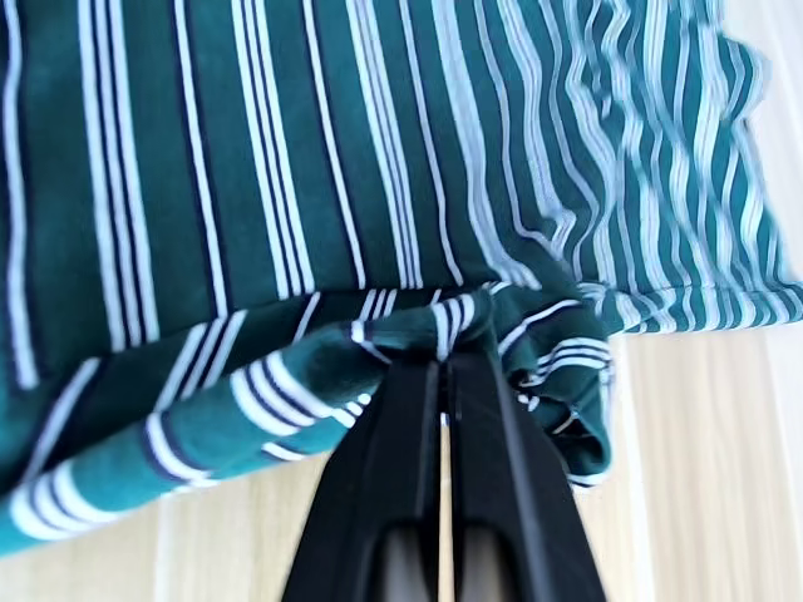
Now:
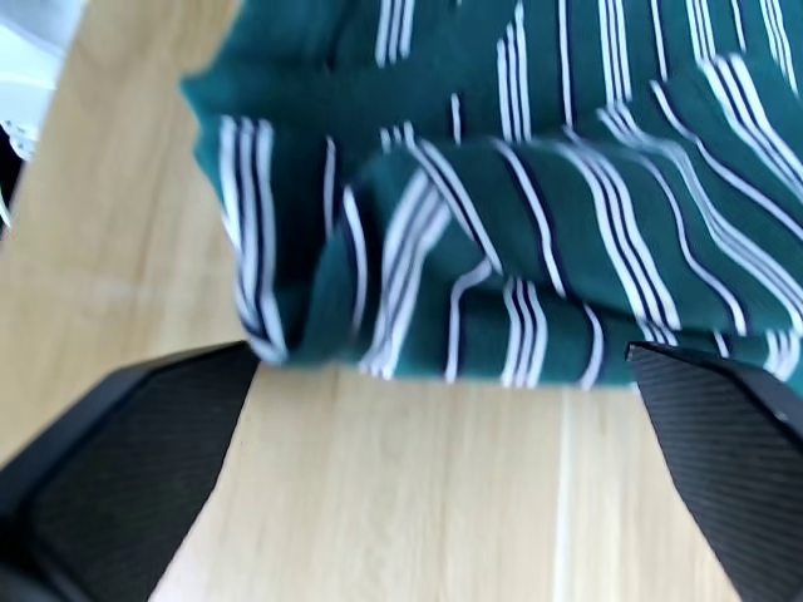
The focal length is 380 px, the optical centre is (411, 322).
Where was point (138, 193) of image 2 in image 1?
out of view
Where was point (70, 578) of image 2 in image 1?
on the gripper
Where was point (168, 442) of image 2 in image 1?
on the gripper
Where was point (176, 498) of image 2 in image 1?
on the gripper
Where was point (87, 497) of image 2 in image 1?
on the gripper
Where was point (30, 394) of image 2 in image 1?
out of view
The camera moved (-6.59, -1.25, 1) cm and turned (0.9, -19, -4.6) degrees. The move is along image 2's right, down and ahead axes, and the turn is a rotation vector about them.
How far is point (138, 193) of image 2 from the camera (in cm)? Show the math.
Match in image 1: out of view, so can't triangulate
Depth by eye ~ 10.2 cm
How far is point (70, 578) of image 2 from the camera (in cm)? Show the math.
Match in image 1: it moves with the camera, so can't triangulate
Depth by eye ~ 4.8 cm
